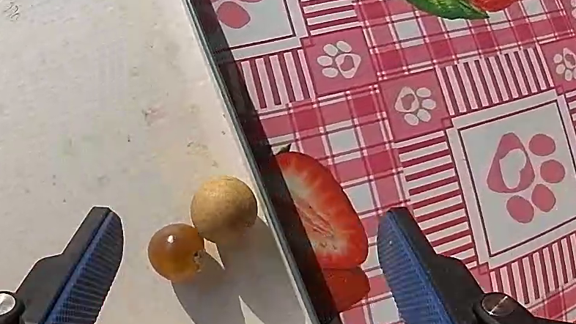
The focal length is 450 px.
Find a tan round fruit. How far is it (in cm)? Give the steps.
Location: (222, 204)
Opposite edges: (202, 184), (243, 233)
Span in the image = sqrt((243 - 202)^2 + (233 - 184)^2) = 64 px
Physical span ≈ 2.4 cm
Depth = focal length * physical span / span in the image = 450 * 2.4 / 64 = 16.9 cm
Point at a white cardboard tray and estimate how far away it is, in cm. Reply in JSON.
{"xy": [18, 69], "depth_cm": 19.9}
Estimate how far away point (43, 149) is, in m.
0.19
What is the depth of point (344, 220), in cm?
18.4
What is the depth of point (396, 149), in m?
0.19
